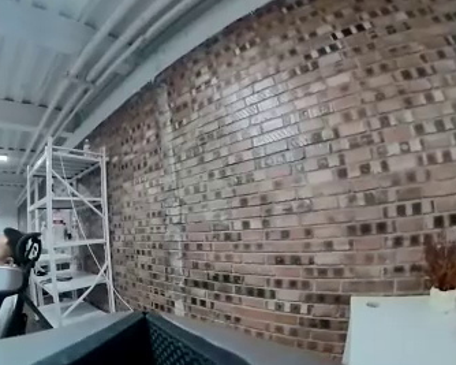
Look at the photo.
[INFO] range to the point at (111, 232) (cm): 173.1
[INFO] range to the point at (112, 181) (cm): 179.6
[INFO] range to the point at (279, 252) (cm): 103.4
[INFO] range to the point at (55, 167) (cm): 158.5
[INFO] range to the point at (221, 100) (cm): 128.2
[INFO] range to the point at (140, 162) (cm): 160.5
